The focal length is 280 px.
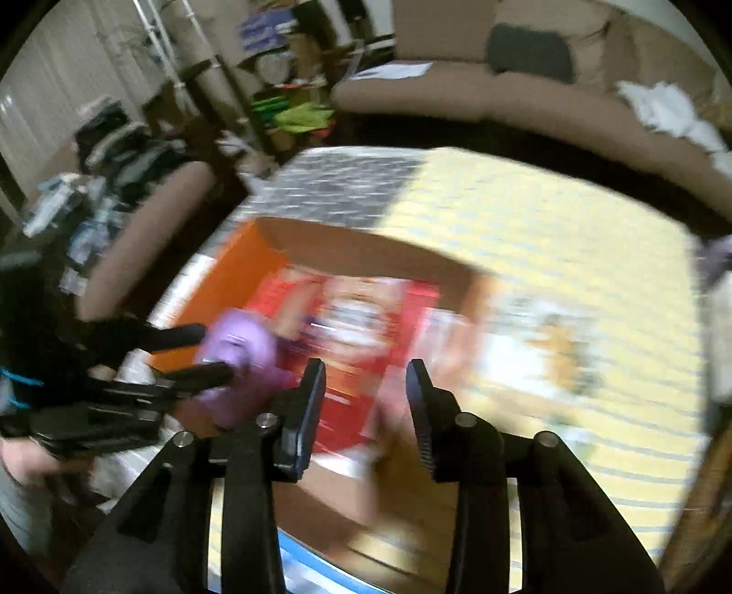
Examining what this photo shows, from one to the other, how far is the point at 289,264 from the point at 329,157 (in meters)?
0.32

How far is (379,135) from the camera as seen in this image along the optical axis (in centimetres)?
103.4

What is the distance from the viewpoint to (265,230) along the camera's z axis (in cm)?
35.9

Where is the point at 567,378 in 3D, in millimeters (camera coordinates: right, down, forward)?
(210, 86, 227)

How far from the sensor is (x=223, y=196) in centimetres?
93.8

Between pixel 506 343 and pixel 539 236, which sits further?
pixel 539 236

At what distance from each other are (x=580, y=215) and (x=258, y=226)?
1.554 ft

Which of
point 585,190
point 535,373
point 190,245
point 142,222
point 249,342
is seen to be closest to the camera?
point 535,373

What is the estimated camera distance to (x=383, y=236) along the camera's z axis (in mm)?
260

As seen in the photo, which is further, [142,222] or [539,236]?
[142,222]

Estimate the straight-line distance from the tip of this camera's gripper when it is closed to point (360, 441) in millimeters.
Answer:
116

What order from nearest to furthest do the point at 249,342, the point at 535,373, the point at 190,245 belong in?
1. the point at 535,373
2. the point at 249,342
3. the point at 190,245

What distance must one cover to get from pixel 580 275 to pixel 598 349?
0.327ft

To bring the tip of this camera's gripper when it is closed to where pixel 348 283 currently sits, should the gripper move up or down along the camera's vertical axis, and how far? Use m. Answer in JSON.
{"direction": "up", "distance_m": 0.048}

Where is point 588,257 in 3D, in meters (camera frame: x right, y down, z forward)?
(0.303, -0.051, 0.289)

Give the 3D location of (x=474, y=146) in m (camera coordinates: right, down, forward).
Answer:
(0.393, -0.526, 0.849)

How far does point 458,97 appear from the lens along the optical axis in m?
0.74

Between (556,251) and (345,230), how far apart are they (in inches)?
10.83

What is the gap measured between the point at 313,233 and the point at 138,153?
1008 millimetres

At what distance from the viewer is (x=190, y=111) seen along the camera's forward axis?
82.5 cm

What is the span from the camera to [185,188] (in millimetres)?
803

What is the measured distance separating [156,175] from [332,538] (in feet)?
3.80

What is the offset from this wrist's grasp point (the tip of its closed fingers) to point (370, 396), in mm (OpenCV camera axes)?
(5, 47, 95)

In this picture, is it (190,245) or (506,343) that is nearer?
(506,343)

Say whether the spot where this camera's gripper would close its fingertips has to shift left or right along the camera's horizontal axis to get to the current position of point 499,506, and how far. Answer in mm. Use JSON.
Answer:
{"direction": "right", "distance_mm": 32}

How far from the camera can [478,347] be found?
0.897ft

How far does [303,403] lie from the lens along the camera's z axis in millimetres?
94
